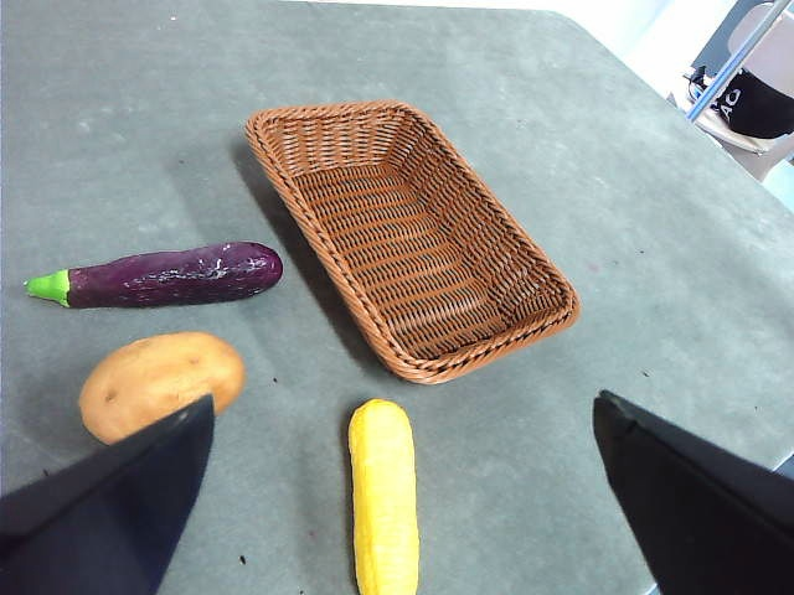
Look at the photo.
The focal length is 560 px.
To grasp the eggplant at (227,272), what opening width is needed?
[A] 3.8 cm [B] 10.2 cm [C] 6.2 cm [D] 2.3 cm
[A]
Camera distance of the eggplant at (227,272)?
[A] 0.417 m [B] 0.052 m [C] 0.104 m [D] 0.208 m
[A]
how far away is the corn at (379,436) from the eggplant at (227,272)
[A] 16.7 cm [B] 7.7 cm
[A]
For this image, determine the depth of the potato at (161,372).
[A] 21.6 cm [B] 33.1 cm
[B]
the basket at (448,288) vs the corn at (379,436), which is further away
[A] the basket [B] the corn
[A]
